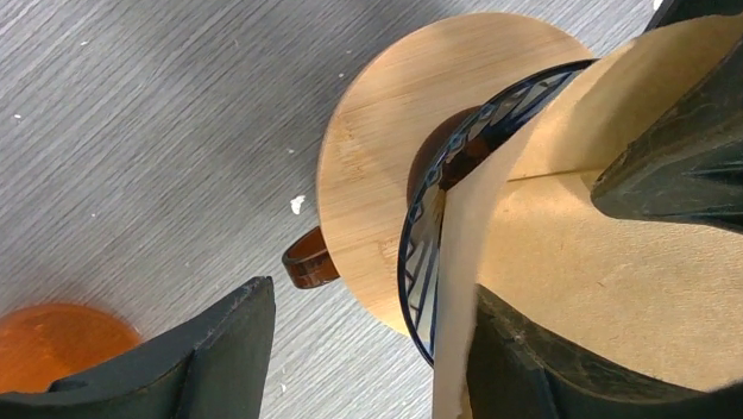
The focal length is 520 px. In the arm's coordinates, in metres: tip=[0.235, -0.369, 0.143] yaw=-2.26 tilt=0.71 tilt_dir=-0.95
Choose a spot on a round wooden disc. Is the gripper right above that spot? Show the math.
Round wooden disc: pixel (441, 72)
Spot straight below the gripper: (346, 266)
Gap right in the image ≈ 0.031 m
Gap up in the image ≈ 0.064 m
Image right, in the arm's axes = (cos(yaw), sin(yaw)) = (cos(-2.26), sin(-2.26)) = (-0.636, -0.772)
Image up, in the arm's axes = (-sin(yaw), cos(yaw)) = (0.772, -0.636)
Move = gap right * image right + gap up * image up = 0.031 * (-0.636, -0.772) + 0.064 * (0.772, -0.636) = (0.030, -0.065) m
New position = tip + move = (0.235, -0.369) + (0.030, -0.065) = (0.265, -0.434) m
Length of the move = sqrt(0.030^2 + (-0.065)^2) = 0.072 m
Lined up (within 0.02 m)? 0.072 >= 0.02, so no
